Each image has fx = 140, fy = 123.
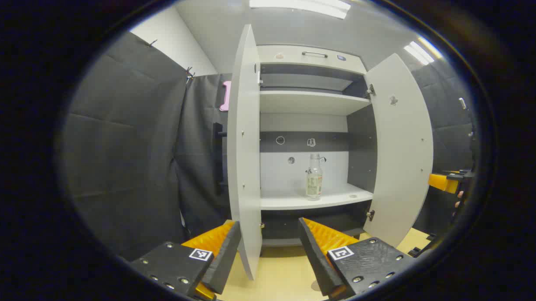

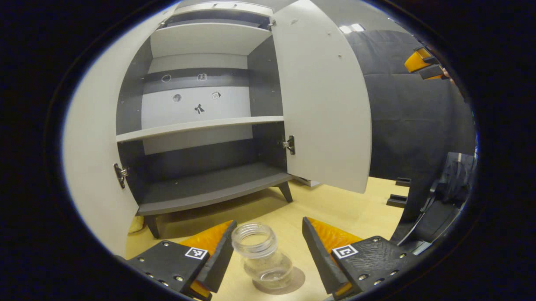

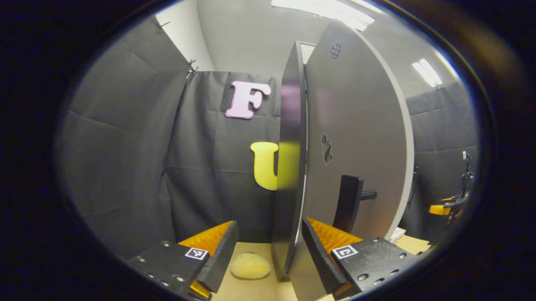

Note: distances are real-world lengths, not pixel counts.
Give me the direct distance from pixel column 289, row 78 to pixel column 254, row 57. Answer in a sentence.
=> The Euclidean distance from pixel column 289, row 78 to pixel column 254, row 57 measures 2237 mm.
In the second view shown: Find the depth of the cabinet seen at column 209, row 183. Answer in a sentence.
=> From the look of it, the cabinet seen at column 209, row 183 is 422 mm from the camera.
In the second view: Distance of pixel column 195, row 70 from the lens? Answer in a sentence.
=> The photo places pixel column 195, row 70 at a depth of 489 mm.
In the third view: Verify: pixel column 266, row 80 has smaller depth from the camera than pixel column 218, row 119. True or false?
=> False.
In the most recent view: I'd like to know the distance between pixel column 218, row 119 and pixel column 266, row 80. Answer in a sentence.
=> Between pixel column 218, row 119 and pixel column 266, row 80, the distance is 517 mm.
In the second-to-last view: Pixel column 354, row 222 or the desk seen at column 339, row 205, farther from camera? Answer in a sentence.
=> Looking at pixel column 354, row 222 and the desk seen at column 339, row 205, the one further back is the desk seen at column 339, row 205.
